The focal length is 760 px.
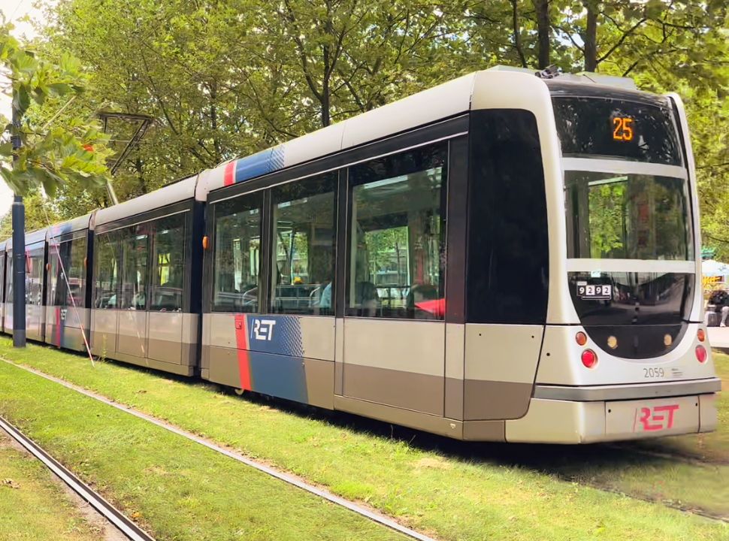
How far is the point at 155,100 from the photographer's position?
70.8ft

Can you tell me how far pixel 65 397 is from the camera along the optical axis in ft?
33.3

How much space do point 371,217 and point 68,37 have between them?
19.5m

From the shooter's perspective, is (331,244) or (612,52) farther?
(612,52)

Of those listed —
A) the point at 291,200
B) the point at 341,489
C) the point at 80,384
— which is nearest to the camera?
the point at 341,489

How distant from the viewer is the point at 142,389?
11.2 m

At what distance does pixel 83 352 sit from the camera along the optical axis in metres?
17.0

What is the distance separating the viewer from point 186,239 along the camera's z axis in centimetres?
1155

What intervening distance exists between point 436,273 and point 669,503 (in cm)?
255

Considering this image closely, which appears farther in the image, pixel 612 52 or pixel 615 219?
pixel 612 52

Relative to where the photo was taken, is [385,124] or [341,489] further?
[385,124]

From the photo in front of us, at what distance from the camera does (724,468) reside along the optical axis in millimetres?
6133

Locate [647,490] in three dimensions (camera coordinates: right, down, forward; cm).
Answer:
(207, 161, 553)

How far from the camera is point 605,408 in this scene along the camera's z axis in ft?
19.0

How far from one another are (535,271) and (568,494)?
5.70ft

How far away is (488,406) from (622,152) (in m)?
2.37

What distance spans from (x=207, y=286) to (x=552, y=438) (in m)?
6.41

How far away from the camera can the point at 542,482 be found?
18.7 feet

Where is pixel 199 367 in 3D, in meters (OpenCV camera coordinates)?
(-2.51, 1.48, 11.52)

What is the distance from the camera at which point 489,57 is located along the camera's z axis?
13.7 metres

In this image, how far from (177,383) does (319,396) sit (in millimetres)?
4737

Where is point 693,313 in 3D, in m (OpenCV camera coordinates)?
(2.79, 0.37, 6.42)

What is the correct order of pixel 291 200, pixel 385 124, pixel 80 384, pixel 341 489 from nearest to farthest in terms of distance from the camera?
pixel 341 489, pixel 385 124, pixel 291 200, pixel 80 384
